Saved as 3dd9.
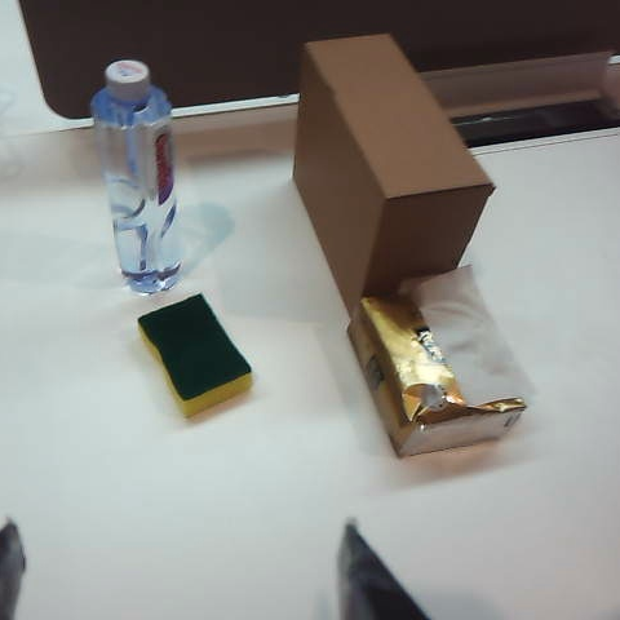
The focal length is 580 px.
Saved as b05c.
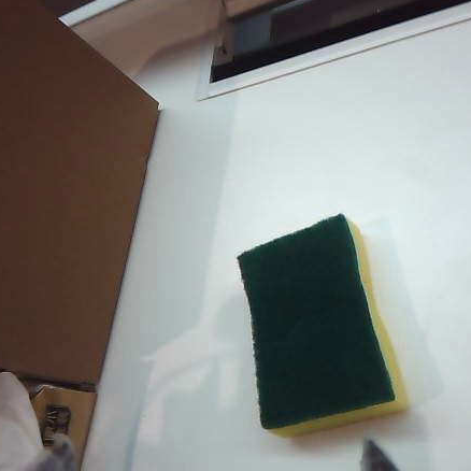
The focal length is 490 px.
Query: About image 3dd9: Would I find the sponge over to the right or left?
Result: left
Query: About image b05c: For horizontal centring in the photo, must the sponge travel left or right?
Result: left
